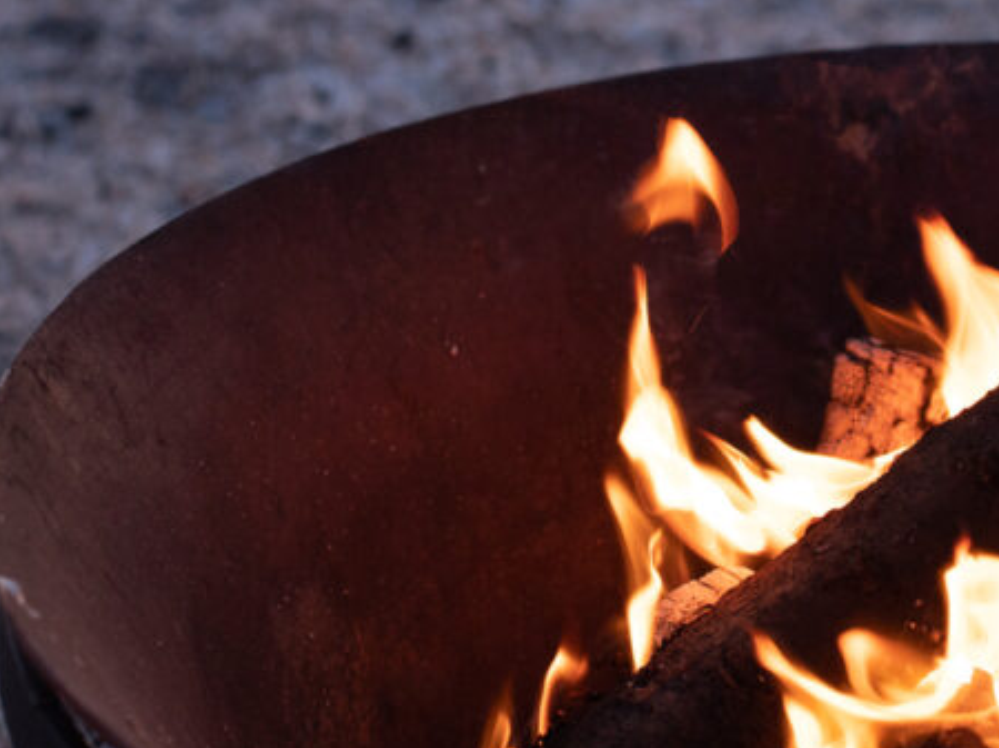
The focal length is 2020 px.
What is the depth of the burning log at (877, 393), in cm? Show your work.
Edges: (869, 339), (869, 460)
Actual size ~ 12.7 cm
Size in pixels = 460 - 339 = 121 px
Depth = focal length * actual size / size in pixels = 2020 * 12.7 / 121 = 212.0 cm
